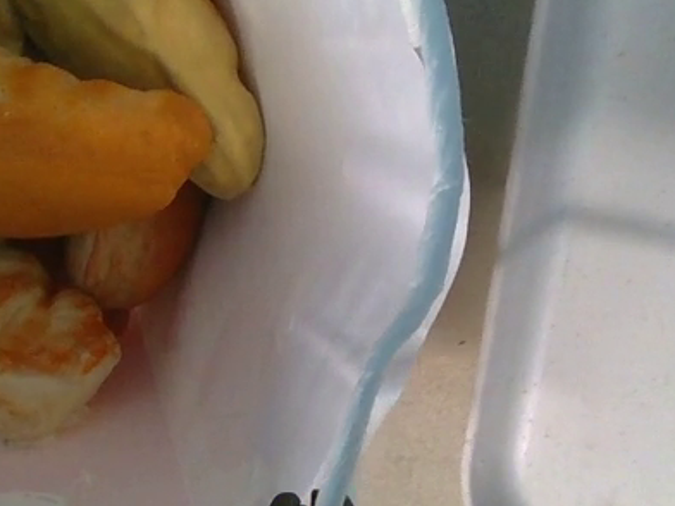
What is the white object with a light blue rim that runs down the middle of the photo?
An open container

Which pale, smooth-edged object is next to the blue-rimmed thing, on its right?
A white tray-like object

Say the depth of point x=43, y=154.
approx. 14.2 cm

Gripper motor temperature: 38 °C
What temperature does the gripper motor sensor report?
38 °C

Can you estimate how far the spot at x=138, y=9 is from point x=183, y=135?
approx. 2.9 cm

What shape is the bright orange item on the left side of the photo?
It is long and rounded, with a bumpy upper edge.

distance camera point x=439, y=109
approx. 9.2 cm

